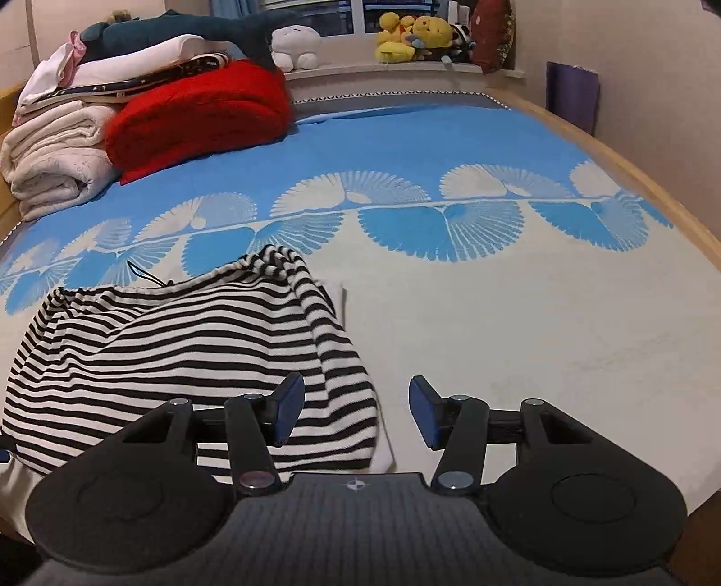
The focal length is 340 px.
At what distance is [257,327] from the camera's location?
1.042 feet

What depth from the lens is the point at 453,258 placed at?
0.422m

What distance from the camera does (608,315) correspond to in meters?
0.328

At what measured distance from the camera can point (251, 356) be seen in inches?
11.61

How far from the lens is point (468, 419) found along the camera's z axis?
83mm

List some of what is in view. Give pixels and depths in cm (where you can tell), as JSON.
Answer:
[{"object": "black-and-white striped garment", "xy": [180, 342]}, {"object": "red folded blanket", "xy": [203, 112], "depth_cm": 72.7}, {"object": "blue-and-white patterned bed cover", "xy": [495, 293], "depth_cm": 37.2}]

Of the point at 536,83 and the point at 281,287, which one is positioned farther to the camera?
the point at 536,83

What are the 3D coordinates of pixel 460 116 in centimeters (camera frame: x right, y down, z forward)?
(31.3, -58.3, 89.0)

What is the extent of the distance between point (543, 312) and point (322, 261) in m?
0.285

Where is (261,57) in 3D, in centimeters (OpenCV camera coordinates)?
(-30.9, -78.2, 81.9)

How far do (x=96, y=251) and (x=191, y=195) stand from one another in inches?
9.89

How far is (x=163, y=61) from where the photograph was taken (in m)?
0.666

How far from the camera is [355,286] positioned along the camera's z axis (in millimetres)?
402

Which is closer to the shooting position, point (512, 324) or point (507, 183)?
point (512, 324)

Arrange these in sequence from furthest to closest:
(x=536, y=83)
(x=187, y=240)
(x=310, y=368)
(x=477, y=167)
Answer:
(x=536, y=83) > (x=477, y=167) > (x=187, y=240) > (x=310, y=368)

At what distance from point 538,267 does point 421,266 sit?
6.29 inches

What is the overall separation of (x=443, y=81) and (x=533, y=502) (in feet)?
4.826

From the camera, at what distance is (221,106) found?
72.5 centimetres
